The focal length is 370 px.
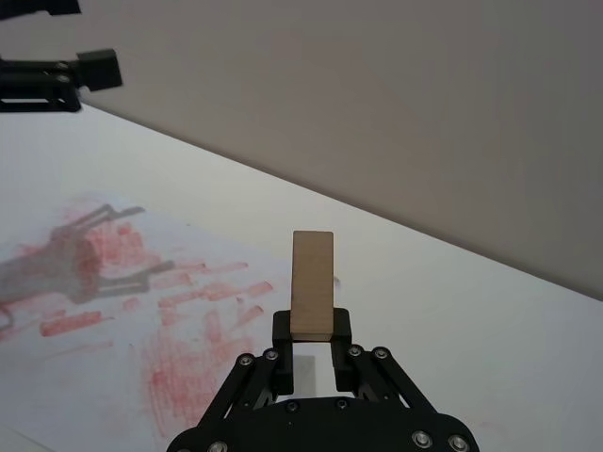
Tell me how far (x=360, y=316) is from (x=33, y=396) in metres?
0.242

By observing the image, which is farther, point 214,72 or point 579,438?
point 214,72

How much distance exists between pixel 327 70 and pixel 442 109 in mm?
118

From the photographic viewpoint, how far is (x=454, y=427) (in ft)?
0.327

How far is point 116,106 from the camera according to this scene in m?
0.504

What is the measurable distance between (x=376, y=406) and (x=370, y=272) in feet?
0.798

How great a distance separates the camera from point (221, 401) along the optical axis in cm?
12.3

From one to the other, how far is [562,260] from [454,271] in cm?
12.6

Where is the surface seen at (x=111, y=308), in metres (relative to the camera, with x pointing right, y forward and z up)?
(-0.152, 0.291, -0.065)

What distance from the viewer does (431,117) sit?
1.155 ft

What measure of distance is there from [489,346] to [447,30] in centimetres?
26.9

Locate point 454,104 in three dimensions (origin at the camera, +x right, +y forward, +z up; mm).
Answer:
(139, 338, 111)

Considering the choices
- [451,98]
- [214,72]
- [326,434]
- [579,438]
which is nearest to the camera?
[326,434]

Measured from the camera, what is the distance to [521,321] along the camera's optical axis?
0.333 metres

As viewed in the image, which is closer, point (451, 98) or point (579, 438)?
point (579, 438)

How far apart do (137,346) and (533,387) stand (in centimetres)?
30.9

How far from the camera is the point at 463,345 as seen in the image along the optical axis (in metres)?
0.309

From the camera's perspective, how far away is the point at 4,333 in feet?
0.886

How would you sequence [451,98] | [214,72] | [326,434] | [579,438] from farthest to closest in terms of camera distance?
[214,72], [451,98], [579,438], [326,434]

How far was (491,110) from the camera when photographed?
12.93 inches

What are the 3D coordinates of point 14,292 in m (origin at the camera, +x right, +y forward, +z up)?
(-0.229, 0.291, -0.053)

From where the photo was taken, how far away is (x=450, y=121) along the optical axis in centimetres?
34.7

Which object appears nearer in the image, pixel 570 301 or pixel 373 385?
pixel 373 385
